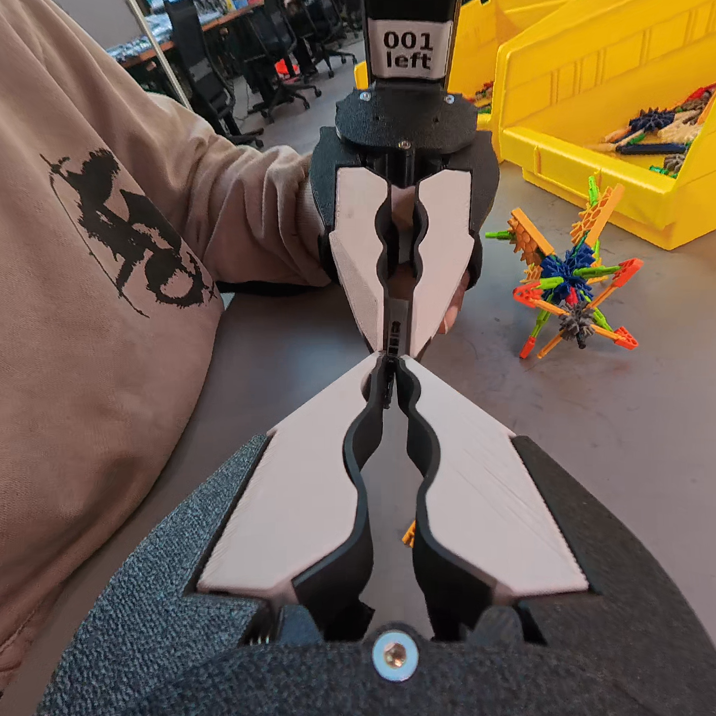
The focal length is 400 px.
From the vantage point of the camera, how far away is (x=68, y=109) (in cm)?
31.5

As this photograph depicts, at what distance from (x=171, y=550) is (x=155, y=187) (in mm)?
381

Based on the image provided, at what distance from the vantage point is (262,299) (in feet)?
1.374

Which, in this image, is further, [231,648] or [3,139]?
[3,139]

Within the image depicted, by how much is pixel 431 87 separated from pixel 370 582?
0.256 meters

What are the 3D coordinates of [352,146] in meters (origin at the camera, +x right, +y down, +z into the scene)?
(-0.001, -0.103, 0.213)

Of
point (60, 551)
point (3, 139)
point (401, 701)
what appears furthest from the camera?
point (3, 139)

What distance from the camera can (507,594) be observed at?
2.26 inches

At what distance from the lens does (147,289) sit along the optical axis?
0.329m

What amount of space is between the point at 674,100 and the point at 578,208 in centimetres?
19.3

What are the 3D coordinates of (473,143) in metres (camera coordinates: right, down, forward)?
(0.060, -0.107, 0.210)

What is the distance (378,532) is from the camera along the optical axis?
19.7 cm

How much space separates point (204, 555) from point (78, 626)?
0.227m

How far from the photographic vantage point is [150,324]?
1.048ft

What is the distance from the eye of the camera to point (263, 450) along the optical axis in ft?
0.303

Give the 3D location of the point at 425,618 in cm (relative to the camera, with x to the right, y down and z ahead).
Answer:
(3.0, 11.4, 16.0)

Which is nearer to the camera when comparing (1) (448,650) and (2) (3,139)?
(1) (448,650)

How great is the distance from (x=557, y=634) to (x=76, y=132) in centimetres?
39.7

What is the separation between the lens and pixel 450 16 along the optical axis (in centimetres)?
19.2

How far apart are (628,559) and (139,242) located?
0.370 meters

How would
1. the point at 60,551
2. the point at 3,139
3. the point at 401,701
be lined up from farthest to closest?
the point at 3,139, the point at 60,551, the point at 401,701

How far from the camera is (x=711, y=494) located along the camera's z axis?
15.5 centimetres
